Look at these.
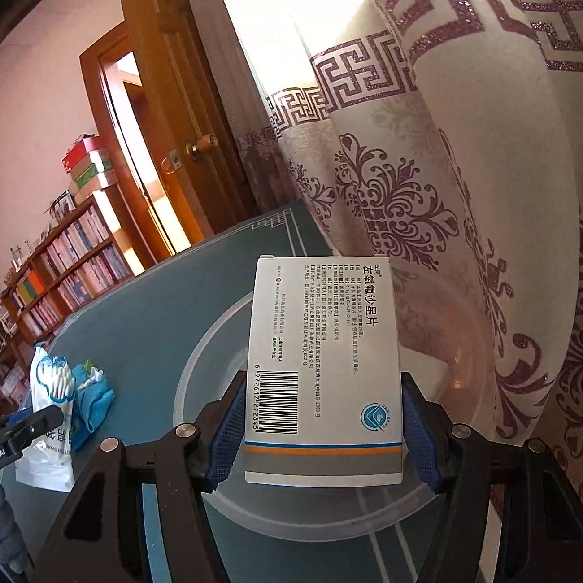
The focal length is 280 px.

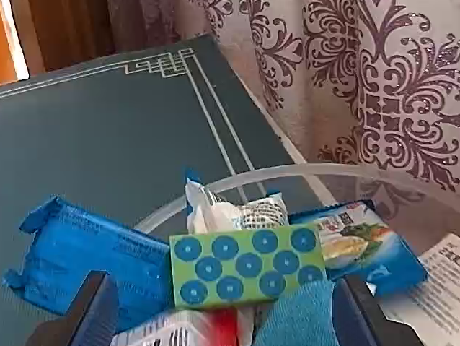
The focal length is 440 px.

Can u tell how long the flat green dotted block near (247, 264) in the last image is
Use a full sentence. Along its longest axis, the flat green dotted block near (247, 264) in the last image measures 5.9 cm.
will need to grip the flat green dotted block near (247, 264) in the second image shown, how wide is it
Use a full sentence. A grasp on the flat green dotted block near (247, 264) in the second image shown requires a jaw opening of about 2.9 cm.
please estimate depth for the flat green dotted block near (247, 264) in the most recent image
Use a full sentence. The distance from the camera to the flat green dotted block near (247, 264) in the most recent image comes out to 16.5 cm.
